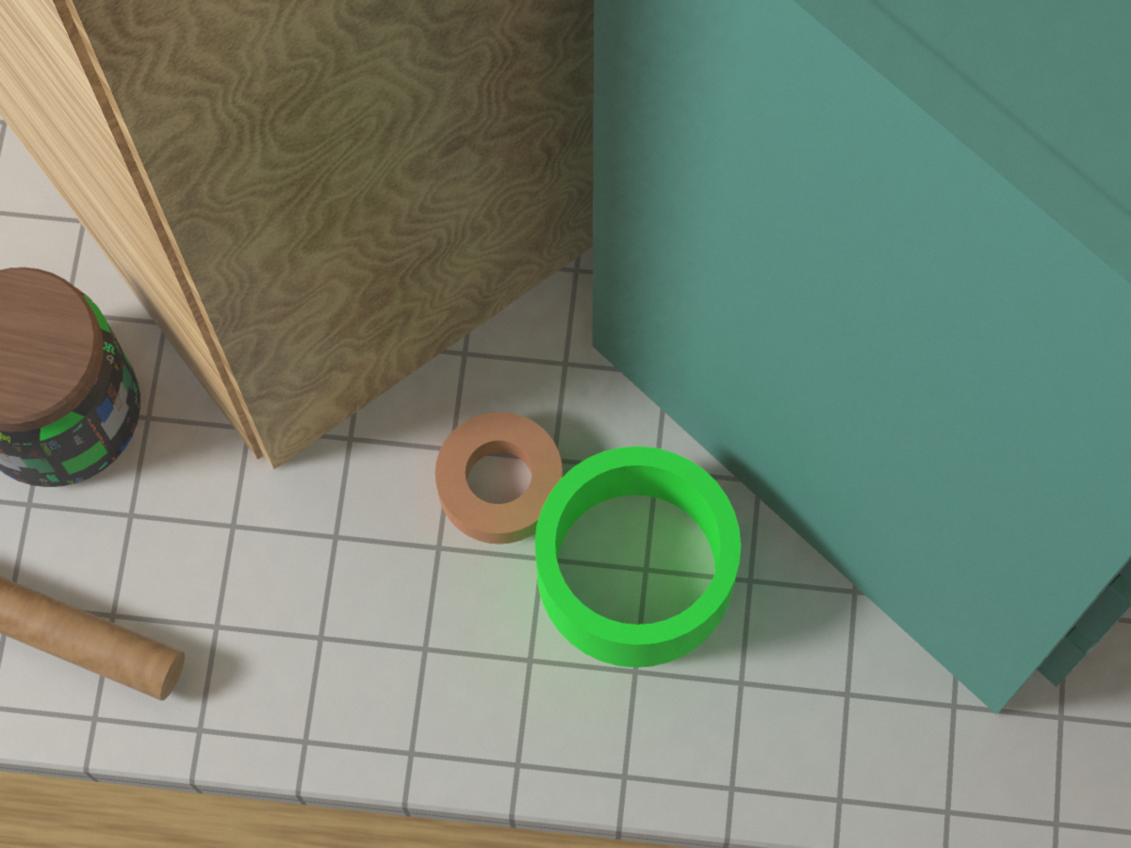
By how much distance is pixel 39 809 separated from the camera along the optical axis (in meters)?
2.025

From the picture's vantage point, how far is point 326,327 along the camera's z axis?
1.022m

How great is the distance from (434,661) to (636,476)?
0.130 m

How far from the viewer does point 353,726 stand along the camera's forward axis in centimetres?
108.6

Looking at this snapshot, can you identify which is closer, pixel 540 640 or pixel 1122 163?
pixel 1122 163

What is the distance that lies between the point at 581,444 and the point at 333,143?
294mm

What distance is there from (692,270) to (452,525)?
0.750ft

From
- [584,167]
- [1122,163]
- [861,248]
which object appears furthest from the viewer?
[584,167]

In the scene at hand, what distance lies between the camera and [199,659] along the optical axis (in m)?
1.097

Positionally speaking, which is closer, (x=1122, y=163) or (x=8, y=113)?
(x=1122, y=163)

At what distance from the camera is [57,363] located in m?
1.045

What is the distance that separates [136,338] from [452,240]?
0.665ft

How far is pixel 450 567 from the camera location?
1.110 meters

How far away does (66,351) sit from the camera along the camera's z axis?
104.7 centimetres

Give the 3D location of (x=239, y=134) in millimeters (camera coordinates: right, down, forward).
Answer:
(-116, -103, 822)

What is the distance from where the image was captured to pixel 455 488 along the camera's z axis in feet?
3.619

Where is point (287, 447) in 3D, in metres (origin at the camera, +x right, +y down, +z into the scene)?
(-0.134, 0.011, 1.114)

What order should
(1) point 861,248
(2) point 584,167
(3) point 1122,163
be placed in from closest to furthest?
(3) point 1122,163, (1) point 861,248, (2) point 584,167

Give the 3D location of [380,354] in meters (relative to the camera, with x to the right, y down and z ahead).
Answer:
(-0.087, -0.033, 1.093)

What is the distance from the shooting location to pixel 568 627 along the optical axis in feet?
3.506

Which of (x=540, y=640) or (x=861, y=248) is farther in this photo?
(x=540, y=640)

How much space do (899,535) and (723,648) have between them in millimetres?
134

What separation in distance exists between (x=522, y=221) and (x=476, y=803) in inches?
10.65
